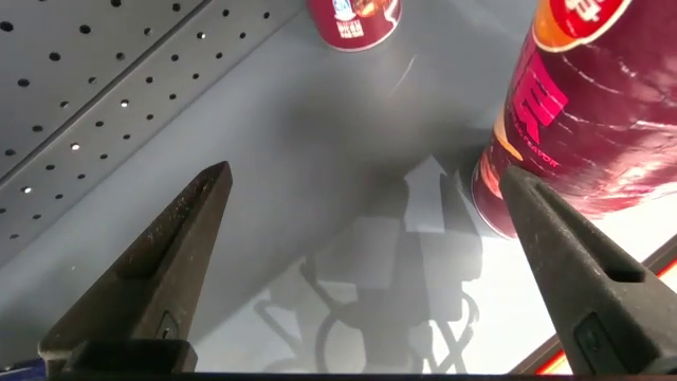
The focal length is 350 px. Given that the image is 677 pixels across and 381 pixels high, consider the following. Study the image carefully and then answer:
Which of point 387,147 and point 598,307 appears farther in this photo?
point 387,147

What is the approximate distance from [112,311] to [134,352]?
0.012 m

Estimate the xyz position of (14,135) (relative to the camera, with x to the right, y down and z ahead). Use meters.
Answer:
(-0.213, -0.038, 0.222)

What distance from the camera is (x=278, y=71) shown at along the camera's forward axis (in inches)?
10.56

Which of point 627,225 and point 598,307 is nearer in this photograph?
point 598,307

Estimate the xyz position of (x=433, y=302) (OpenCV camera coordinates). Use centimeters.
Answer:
(5.4, 6.1, 19.5)

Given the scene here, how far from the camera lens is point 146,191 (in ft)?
0.895

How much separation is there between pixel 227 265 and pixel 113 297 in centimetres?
16.8

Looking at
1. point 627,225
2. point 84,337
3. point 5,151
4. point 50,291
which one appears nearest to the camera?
point 84,337

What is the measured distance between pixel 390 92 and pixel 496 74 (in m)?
0.068

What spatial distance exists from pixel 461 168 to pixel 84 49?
0.244 metres

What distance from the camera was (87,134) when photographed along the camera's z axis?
0.251m

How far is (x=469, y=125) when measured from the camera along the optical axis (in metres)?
0.217

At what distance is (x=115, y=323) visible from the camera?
6.7 centimetres

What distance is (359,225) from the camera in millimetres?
219

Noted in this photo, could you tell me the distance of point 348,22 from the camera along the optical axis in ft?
0.762

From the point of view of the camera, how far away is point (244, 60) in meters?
0.280
